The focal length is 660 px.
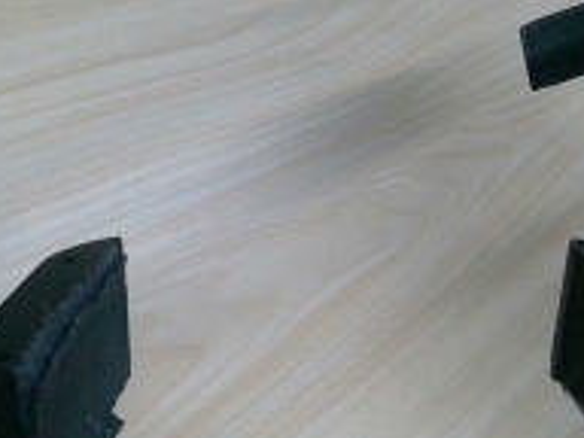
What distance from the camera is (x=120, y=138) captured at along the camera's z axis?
0.288 meters

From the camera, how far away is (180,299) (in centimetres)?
26.2

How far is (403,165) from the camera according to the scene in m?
0.353

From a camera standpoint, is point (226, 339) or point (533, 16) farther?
point (533, 16)

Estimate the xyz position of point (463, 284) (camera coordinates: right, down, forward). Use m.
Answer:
(0.086, 0.033, 0.330)

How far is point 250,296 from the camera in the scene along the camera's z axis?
276 mm

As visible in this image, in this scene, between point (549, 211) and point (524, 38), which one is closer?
point (524, 38)

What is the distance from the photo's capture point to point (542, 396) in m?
0.317

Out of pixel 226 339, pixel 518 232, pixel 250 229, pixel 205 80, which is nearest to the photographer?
pixel 226 339

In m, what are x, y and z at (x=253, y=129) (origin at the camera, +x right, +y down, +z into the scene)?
(-0.018, -0.043, 0.322)

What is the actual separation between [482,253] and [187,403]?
180 mm

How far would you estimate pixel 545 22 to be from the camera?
232 mm

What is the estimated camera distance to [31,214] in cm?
25.3

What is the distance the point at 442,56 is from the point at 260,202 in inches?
7.20

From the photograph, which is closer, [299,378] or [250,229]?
[299,378]

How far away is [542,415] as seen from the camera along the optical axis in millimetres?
311

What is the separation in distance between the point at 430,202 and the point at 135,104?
157mm

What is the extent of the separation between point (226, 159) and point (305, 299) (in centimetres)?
7.4

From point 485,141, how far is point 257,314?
194mm

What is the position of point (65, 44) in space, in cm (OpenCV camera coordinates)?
(-10.2, -7.9, 30.0)

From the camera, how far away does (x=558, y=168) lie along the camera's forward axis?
0.410 meters

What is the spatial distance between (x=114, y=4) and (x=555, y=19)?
0.203 metres

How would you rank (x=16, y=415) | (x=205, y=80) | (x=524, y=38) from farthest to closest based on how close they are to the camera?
1. (x=205, y=80)
2. (x=524, y=38)
3. (x=16, y=415)
